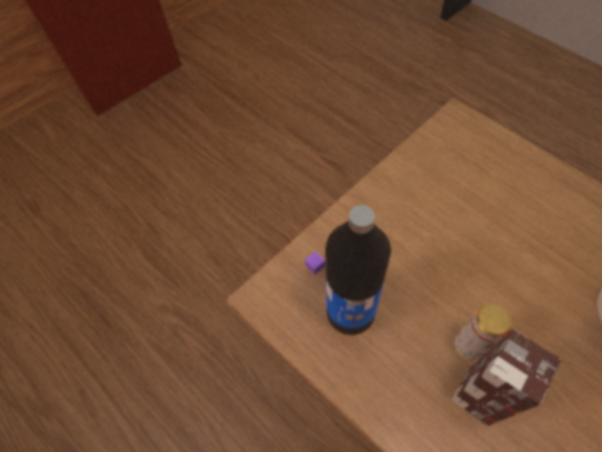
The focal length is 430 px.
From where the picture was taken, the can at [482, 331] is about 60 centimeters away.
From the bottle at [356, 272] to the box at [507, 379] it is 23 centimeters.
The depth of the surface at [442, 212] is 87 centimeters.
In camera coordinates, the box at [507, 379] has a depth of 50 centimeters.
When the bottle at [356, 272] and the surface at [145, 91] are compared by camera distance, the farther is the surface at [145, 91].
